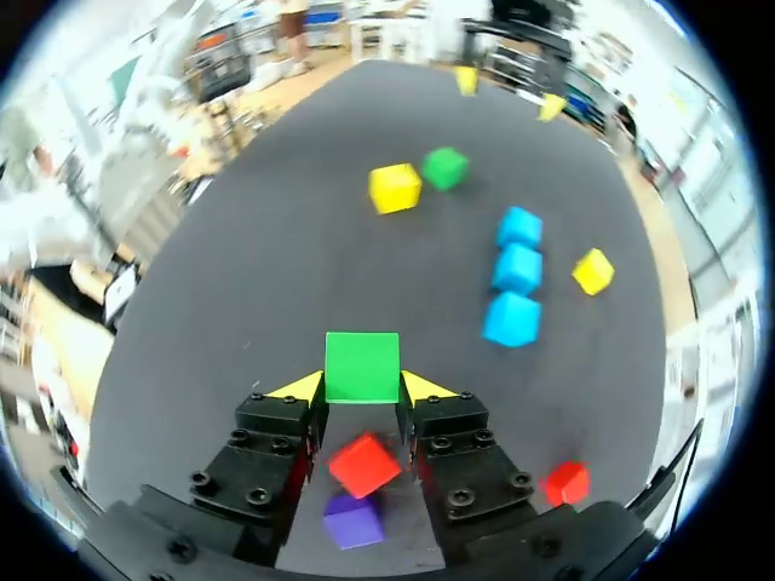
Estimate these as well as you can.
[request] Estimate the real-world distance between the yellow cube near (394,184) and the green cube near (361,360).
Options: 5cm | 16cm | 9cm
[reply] 16cm
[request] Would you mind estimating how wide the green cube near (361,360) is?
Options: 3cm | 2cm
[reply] 3cm
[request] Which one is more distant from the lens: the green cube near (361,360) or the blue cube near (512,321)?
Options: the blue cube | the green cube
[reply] the blue cube
